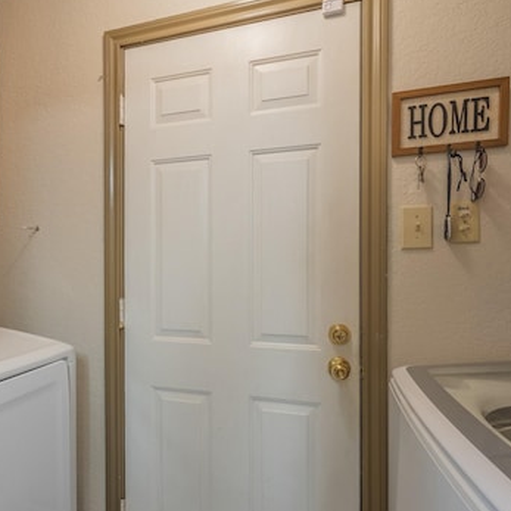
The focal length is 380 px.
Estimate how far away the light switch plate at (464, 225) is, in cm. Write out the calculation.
Opposite edges: (464, 201), (464, 243)
Physical size ~ 12.1 cm
Apparent size = 243 - 201 = 42 px
Depth = focal length * physical size / apparent size = 380 * 12.1 / 42 = 109.5 cm
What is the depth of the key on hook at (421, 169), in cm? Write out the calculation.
Opposite edges: (418, 148), (423, 184)
Physical size ~ 10.8 cm
Apparent size = sqrt((423 - 418)**2 + (184 - 148)**2) = 36 px
Depth = focal length * physical size / apparent size = 380 * 10.8 / 36 = 114.0 cm
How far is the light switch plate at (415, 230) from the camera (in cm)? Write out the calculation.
Opposite edges: (417, 205), (417, 250)
Physical size ~ 13.2 cm
Apparent size = 250 - 205 = 45 px
Depth = focal length * physical size / apparent size = 380 * 13.2 / 45 = 111.5 cm
